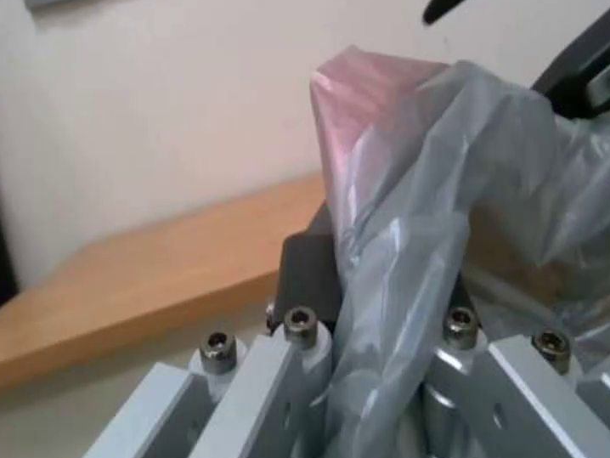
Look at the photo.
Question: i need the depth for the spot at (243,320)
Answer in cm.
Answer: 28.6 cm

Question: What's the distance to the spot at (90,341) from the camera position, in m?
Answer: 0.267 m

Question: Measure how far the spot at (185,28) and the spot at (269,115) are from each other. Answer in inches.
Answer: 5.6 in

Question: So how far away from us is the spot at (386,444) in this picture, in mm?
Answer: 91 mm

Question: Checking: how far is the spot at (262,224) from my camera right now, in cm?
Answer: 40.3 cm

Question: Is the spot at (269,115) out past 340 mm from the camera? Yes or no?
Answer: yes

